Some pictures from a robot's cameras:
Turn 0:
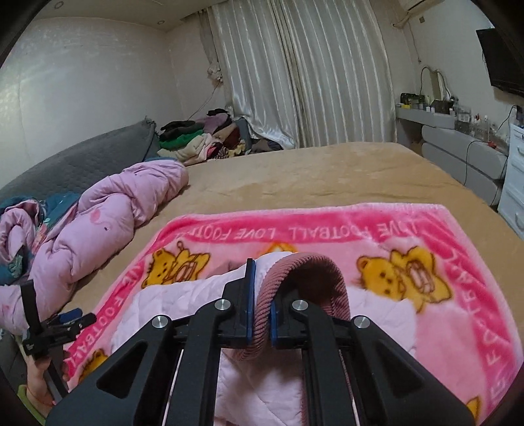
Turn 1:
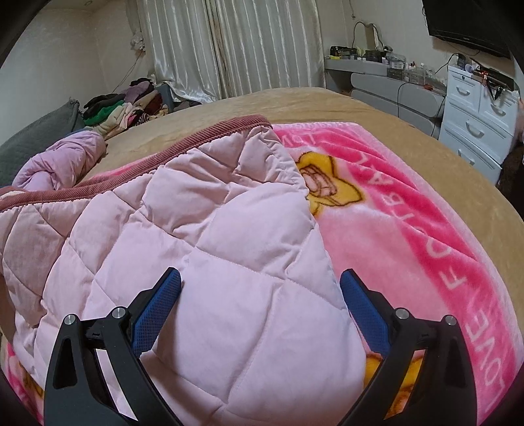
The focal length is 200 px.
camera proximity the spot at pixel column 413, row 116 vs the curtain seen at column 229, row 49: The spot at pixel column 413, row 116.
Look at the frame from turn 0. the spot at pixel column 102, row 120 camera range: 1.28 meters.
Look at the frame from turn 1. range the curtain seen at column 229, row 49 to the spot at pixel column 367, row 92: 1.60 meters.
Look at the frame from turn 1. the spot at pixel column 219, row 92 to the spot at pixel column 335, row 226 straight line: 2.40 meters.
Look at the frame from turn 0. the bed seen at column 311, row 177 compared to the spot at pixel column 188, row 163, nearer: The bed seen at column 311, row 177.
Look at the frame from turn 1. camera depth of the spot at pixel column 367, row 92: 1.45 meters.
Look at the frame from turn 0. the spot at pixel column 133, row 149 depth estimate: 1.46 meters.
